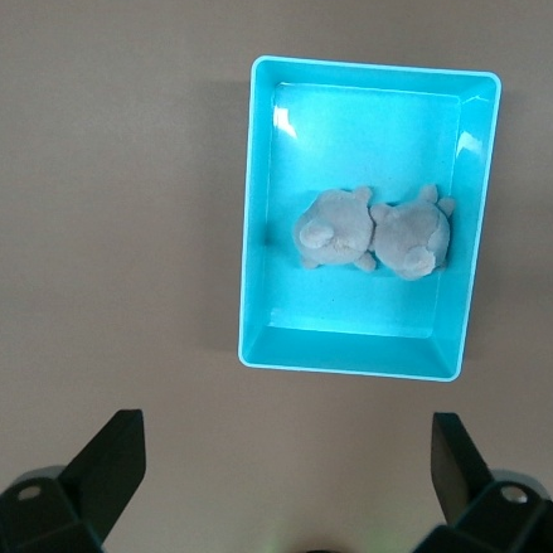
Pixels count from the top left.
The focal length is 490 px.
the pale bluish plush toy located at (333, 232) vertical offset from gripper line, tool frame: up: 56 millimetres
the pale bluish plush toy located at (333, 232) offset left or right of the fingertips: right: 25 millimetres
forward fingertip travel left to the pale bluish plush toy located at (333, 232): 365 millimetres
